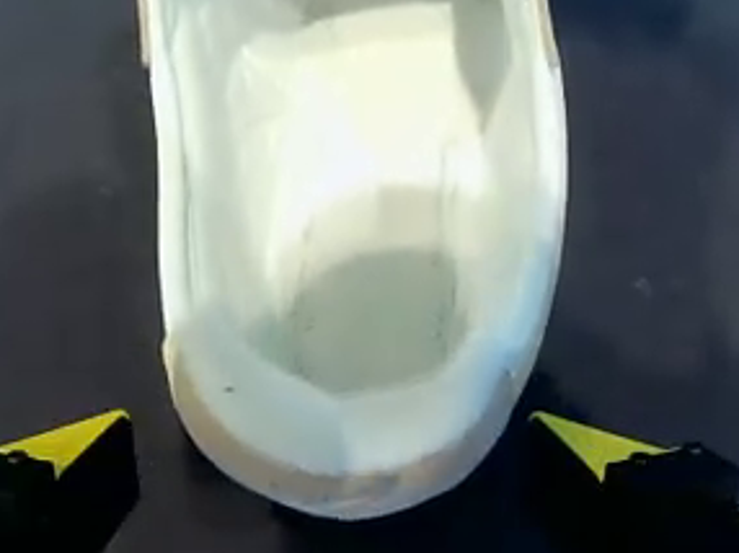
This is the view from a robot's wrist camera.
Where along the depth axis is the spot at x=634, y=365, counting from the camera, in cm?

17.8 cm or so.

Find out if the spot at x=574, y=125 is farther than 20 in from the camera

No

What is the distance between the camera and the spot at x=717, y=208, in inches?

About 7.3 in.

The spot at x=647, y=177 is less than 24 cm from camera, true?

Yes

